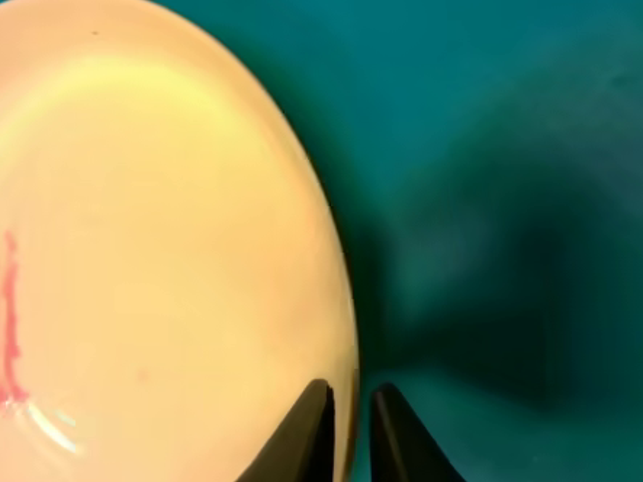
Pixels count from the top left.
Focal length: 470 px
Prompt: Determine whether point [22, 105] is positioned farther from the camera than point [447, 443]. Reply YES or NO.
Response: YES

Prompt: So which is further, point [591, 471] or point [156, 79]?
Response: point [156, 79]

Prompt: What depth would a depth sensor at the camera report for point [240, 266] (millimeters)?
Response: approximately 116 mm

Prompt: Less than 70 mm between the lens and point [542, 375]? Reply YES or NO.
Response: NO

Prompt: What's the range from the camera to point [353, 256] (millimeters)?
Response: approximately 117 mm

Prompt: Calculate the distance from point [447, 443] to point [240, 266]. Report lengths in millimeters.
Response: approximately 66 mm

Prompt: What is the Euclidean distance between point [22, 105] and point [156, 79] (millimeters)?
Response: approximately 51 mm

